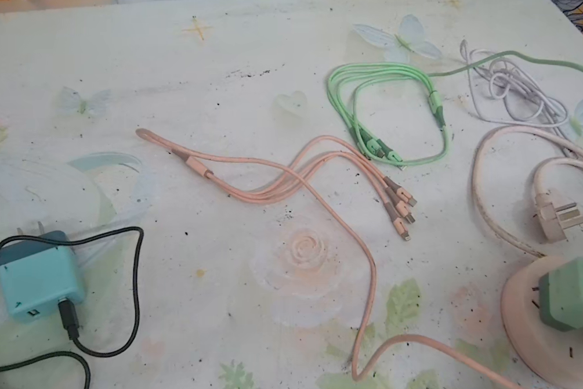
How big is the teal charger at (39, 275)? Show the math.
Physical size ≈ 4.8 cm
Endpoints: (29, 240), (50, 313)
Size in the image = sqrt((50 - 29)^2 + (313 - 240)^2) = 76 px
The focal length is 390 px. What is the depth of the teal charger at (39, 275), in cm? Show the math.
Distance = focal length * physical size / size in the image = 390 * 4.8 / 76 = 24.6 cm
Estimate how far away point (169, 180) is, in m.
0.338
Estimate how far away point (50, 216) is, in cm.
30.1
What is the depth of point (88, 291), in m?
0.282
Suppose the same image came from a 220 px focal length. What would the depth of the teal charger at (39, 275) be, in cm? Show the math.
Distance = focal length * physical size / size in the image = 220 * 4.8 / 76 = 13.9 cm
